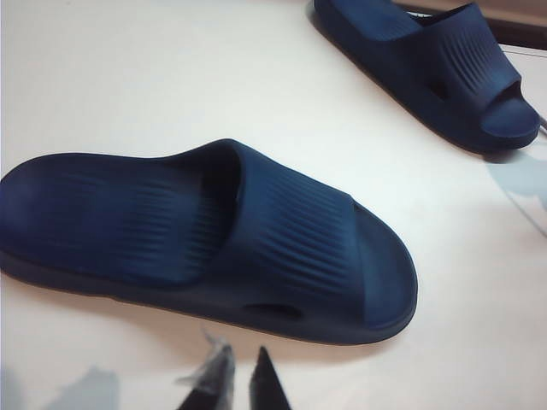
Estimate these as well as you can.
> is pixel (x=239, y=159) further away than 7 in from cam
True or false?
True
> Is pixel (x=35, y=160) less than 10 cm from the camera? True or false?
False
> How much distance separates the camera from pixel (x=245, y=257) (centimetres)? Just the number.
20.6
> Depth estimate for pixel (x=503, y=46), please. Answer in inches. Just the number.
20.7
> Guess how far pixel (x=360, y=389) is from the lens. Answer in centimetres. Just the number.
24.6
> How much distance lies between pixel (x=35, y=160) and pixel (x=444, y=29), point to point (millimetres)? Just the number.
360
